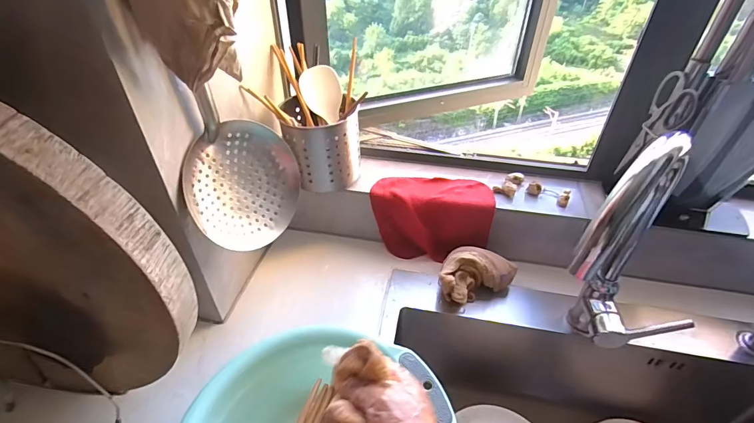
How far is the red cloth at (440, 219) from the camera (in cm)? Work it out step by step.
Opposite edges: (370, 205), (496, 208)
True size ≈ 21.9 cm
Apparent size = √((496 - 370)² + (208 - 205)²) = 126 px
Focal length ≈ 390 px
Distance from the camera = focal length × true size / apparent size = 390 × 21.9 / 126 = 67.8 cm
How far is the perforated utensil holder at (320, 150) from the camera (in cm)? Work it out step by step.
Opposite edges: (282, 103), (352, 184)
True size ≈ 18.2 cm
Apparent size = √((352 - 282)² + (184 - 103)²) = 107 px
Distance from the camera = focal length × true size / apparent size = 390 × 18.2 / 107 = 66.3 cm
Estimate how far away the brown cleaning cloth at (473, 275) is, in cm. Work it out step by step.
Opposite edges: (438, 275), (515, 275)
True size ≈ 12.0 cm
Apparent size = 515 - 438 = 77 px
Distance from the camera = focal length × true size / apparent size = 390 × 12.0 / 77 = 60.8 cm
